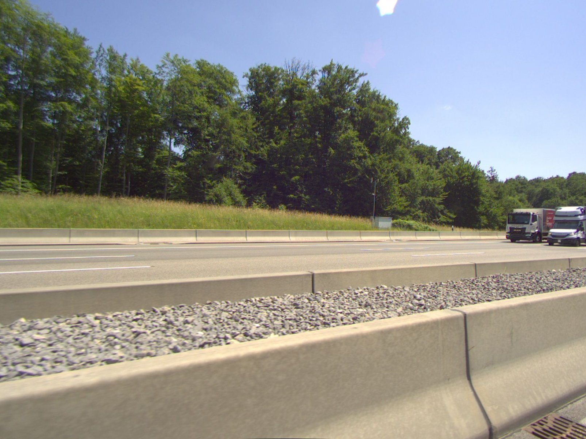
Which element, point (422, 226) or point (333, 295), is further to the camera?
point (422, 226)

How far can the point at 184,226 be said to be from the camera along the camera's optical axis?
26.9 m

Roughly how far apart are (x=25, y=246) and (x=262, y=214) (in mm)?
19154

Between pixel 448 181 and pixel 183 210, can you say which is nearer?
pixel 183 210

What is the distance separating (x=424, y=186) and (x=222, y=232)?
157ft

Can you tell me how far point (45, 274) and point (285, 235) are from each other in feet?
61.9

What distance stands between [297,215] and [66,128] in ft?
133

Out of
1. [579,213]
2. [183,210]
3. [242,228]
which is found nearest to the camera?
[242,228]

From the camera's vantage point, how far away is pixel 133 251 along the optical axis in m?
15.0

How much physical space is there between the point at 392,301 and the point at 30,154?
62.5m

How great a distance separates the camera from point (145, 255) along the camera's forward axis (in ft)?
43.0

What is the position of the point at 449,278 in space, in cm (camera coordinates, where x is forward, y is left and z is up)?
(598, -259, -94)

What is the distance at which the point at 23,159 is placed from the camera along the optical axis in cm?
5336

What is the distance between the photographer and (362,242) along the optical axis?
2416 centimetres

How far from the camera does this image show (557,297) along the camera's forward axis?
11.5 ft

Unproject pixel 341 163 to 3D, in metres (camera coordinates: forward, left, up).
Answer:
(54.26, -7.25, 8.04)

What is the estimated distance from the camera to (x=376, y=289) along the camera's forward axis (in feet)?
15.6

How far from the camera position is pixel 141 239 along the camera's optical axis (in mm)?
21452

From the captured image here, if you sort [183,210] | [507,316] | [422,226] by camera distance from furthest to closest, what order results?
[422,226] → [183,210] → [507,316]

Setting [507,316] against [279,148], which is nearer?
[507,316]

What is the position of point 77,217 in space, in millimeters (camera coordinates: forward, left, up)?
(24289, 14601, 155)

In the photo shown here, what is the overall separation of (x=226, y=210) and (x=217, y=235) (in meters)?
7.38

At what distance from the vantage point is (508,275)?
6.04m
